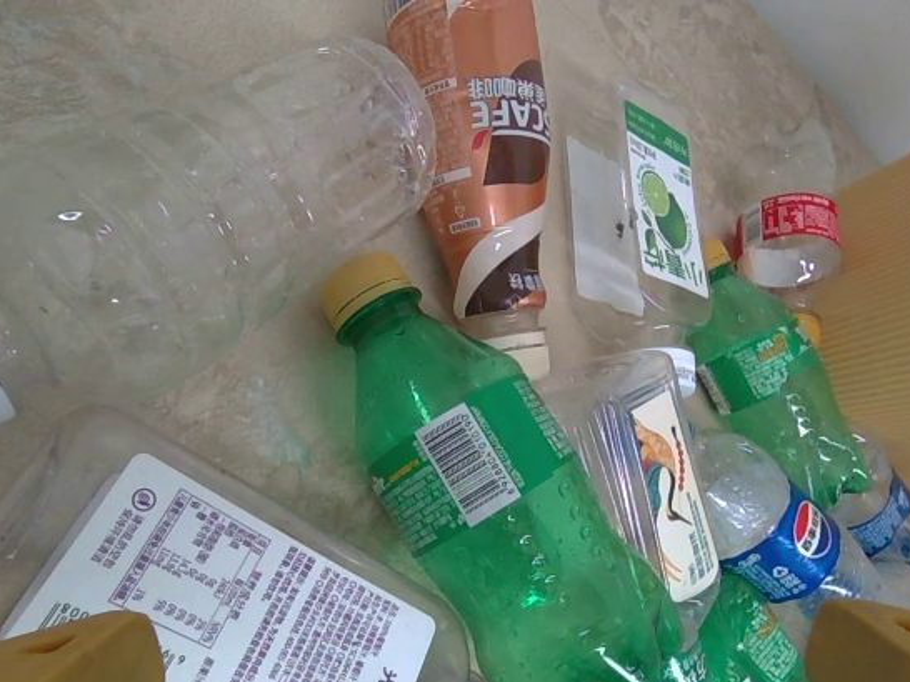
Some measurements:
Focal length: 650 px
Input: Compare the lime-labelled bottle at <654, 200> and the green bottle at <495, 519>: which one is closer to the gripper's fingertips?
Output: the green bottle
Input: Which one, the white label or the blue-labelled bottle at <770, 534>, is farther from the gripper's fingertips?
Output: the blue-labelled bottle
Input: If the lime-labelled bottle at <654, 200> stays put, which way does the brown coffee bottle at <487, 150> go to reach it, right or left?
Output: right
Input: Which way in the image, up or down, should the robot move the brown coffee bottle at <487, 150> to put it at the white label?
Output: down
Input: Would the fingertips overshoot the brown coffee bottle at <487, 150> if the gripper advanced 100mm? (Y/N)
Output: N
